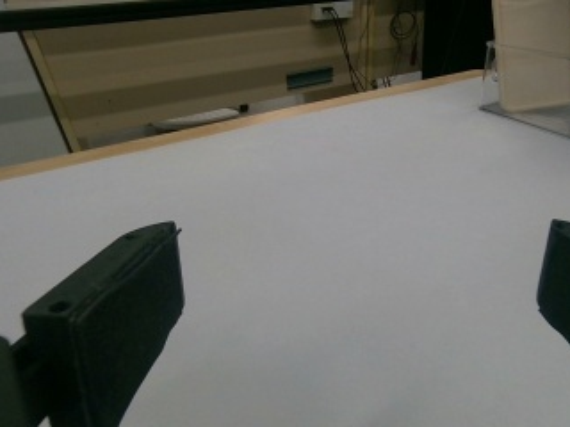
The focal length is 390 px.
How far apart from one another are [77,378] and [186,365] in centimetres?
12.8

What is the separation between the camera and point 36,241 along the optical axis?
278 mm

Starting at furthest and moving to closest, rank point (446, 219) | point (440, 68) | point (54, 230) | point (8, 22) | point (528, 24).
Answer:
point (440, 68) > point (8, 22) > point (528, 24) > point (54, 230) > point (446, 219)

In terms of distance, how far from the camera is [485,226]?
24.5 centimetres

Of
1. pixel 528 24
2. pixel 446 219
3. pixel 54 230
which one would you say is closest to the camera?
pixel 446 219

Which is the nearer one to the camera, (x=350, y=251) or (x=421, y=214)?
(x=350, y=251)

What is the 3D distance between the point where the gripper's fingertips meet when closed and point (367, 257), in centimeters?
12.5

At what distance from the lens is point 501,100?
40.9 cm

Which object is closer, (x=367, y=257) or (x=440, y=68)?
(x=367, y=257)

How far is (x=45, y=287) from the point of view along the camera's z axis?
0.236 m

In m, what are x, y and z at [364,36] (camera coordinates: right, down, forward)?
(0.332, -0.739, 1.584)

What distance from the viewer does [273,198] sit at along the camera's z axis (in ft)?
0.988

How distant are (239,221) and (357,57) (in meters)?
1.534

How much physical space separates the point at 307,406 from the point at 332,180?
0.641ft

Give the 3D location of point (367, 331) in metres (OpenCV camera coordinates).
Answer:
(0.040, 0.057, 0.184)

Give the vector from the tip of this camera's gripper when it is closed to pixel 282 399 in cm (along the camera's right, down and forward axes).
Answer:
(-2.0, 7.0, 4.8)

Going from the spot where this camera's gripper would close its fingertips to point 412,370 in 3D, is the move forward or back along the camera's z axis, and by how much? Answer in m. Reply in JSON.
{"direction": "forward", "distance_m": 0.051}

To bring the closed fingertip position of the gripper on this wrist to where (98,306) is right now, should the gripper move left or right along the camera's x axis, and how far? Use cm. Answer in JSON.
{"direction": "left", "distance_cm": 4.9}

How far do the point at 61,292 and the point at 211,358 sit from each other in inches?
5.01

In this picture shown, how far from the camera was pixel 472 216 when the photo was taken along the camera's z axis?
0.256 m

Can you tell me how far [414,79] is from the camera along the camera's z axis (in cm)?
177.4

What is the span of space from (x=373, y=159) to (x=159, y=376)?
9.80 inches

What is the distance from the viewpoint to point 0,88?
1177mm

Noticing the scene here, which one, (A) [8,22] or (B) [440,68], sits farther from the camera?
(B) [440,68]

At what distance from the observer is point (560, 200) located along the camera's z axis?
0.263 m

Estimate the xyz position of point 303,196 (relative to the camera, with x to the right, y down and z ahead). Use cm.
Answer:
(1.5, -1.3, 29.9)

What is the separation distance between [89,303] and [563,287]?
0.314 feet
